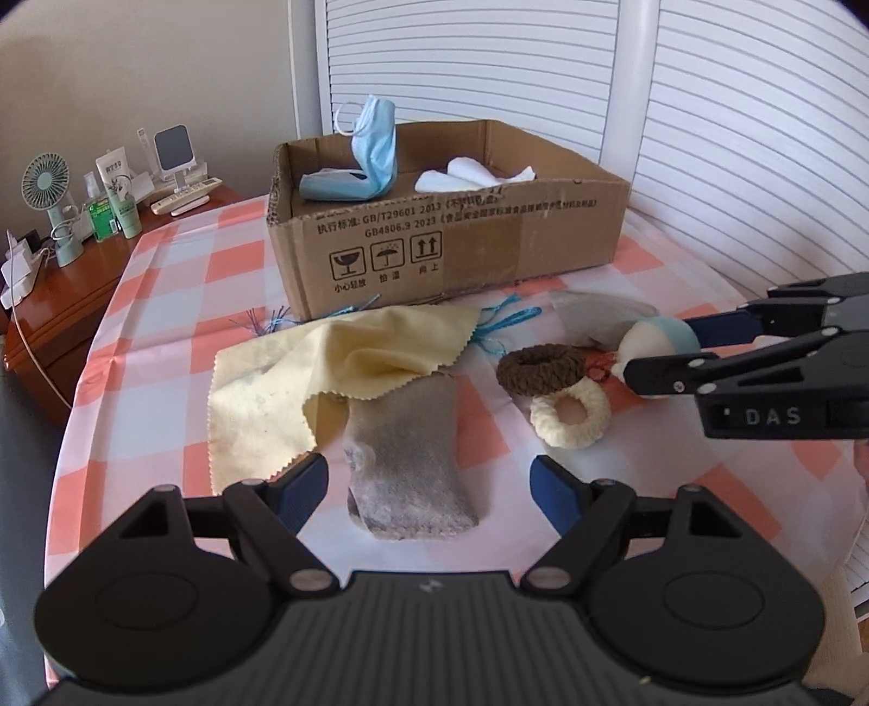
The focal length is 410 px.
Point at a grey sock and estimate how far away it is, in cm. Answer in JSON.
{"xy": [408, 456], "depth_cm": 16.7}
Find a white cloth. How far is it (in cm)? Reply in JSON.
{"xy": [473, 174], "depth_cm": 37.5}
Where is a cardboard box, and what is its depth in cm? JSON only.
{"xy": [478, 256], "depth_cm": 25.8}
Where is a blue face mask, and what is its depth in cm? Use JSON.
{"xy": [370, 158], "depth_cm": 33.2}
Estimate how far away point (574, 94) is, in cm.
44.4
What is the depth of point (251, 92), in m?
0.73
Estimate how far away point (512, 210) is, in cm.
24.0
